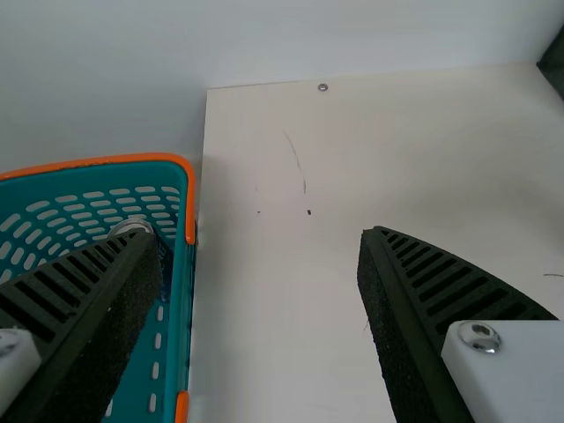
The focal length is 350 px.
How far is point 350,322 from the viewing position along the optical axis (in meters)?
0.33

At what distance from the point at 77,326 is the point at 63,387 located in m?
0.01

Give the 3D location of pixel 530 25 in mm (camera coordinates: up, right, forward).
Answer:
(239, 328, 451)

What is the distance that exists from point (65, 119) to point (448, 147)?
560 mm

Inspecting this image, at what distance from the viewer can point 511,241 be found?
363mm

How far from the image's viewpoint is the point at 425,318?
0.254ft

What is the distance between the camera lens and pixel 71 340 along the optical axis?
0.07 metres

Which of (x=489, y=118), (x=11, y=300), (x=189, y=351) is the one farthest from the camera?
(x=489, y=118)

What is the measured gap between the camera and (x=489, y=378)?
2.31 inches

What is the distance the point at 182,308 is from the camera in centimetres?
29.7

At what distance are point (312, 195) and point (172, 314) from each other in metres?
0.20

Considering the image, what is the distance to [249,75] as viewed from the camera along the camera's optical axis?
490 millimetres

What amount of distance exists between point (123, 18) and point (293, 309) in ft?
1.28

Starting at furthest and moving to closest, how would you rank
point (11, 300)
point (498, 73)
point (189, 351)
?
1. point (498, 73)
2. point (189, 351)
3. point (11, 300)

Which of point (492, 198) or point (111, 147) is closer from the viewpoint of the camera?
point (492, 198)

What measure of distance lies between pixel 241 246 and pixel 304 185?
105 mm

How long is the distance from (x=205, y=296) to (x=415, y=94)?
384 mm

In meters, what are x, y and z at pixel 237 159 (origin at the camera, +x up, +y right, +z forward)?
(0.059, -0.057, 0.439)

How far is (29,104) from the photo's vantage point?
0.50m

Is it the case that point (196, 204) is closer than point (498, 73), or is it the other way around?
point (196, 204)

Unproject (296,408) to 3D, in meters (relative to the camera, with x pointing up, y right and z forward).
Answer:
(-0.177, 0.013, 0.297)

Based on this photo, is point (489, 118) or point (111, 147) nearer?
point (489, 118)

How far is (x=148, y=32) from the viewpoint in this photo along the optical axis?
425mm
